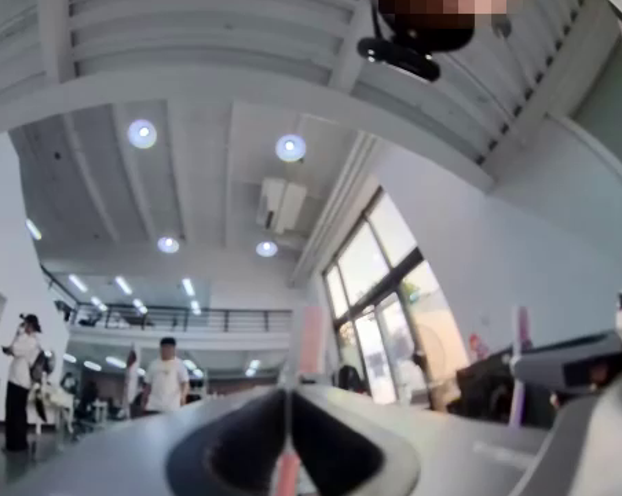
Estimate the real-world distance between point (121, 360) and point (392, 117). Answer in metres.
8.62
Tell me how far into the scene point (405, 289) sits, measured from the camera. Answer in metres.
3.49
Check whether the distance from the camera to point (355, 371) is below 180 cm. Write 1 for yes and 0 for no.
0
